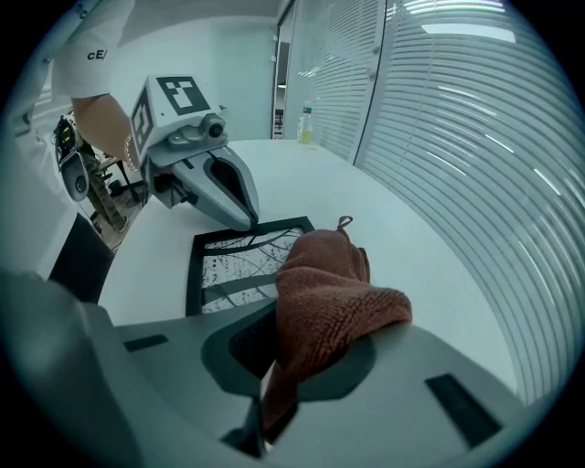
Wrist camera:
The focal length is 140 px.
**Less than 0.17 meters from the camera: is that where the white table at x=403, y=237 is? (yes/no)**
no

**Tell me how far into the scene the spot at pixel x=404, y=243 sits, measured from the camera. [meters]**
Approximately 0.198 meters.

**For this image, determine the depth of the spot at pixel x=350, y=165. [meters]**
Roughly 0.461 meters.

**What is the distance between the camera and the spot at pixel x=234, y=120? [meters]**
Looks like 1.626 meters.

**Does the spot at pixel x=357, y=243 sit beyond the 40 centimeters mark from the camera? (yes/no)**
no

